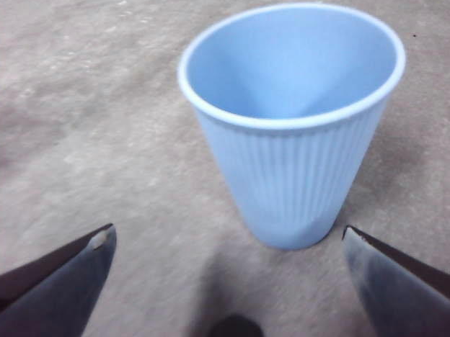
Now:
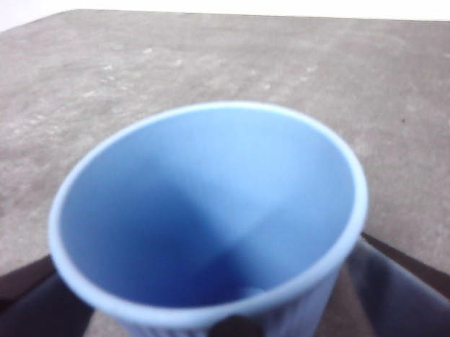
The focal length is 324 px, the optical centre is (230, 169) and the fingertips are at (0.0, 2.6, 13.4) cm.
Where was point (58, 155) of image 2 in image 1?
[99, 85]
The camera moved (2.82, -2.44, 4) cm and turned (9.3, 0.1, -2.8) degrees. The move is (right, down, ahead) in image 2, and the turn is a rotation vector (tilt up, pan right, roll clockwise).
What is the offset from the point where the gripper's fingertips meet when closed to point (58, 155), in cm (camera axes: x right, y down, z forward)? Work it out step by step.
In image 1: (99, 85)
Lens distortion: small
Without the rotation = (99, 85) rotated by (-9.3, -0.1, 2.8) degrees = (105, 133)
Parallax in x = 105 - 58 = 47 px
Pixels from centre = 105 - 230 = -125 px
Depth = (focal length · move right - pixels from centre · move ahead) / parallax = (324 · 2.82 - (-125) · 4) / 47 = (913.68 - (-500)) / 47 = 1413.68 / 47 = 30.1 cm
Right of the camera = (x - centre x) · depth / focal length = (58 - 230) · 30.1 / 324 = -16.0 cm
Down from the camera = (y - centre y) · depth / focal length = (155 - 169) · 30.1 / 324 = -1.3 cm
From the fingertips = (right, down, depth) - fingertips = (-16.0, -1.3, 30.1) - (0.0, 2.6, 13.4) = (-16.0, -3.9, 16.7) cm
Would closing now pinch that exact spot? no
